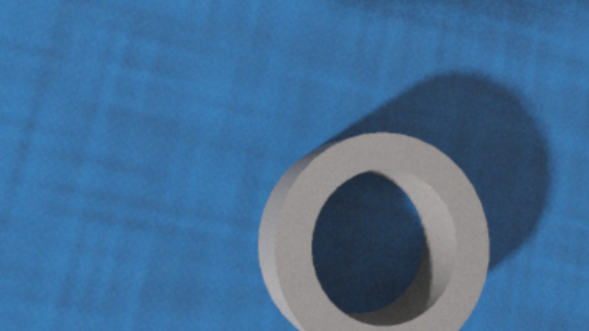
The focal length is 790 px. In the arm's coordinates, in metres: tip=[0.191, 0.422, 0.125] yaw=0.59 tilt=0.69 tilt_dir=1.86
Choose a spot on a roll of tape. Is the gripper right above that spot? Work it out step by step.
Roll of tape: at (438, 271)
Going straight down, the gripper lands at: (195, 246)
Gap right in the image ≈ 0.052 m
Gap up in the image ≈ -0.006 m
Image right, in the arm's axes = (cos(yaw), sin(yaw)) = (cos(0.59), sin(0.59)) = (0.831, 0.556)
Image up, in the arm's axes = (-sin(yaw), cos(yaw)) = (-0.556, 0.831)
Move = gap right · image right + gap up · image up = 0.052 · (0.831, 0.556) + (-0.006) · (-0.556, 0.831) = (0.047, 0.024) m
Goal = tip + move = (0.191, 0.422) + (0.047, 0.024) = (0.238, 0.446) m
Distance to move = √(0.047² + 0.024²) = 0.053 m
Lined up (within 0.02 m)? 0.053 ≥ 0.02, so no
